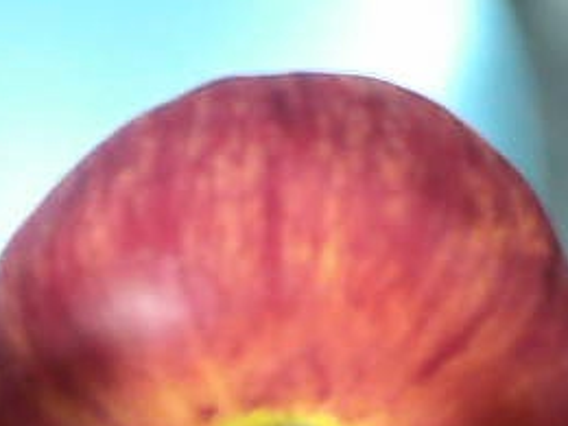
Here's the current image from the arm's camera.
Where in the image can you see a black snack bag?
Not in view
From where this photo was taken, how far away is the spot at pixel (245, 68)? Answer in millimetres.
About 237 mm
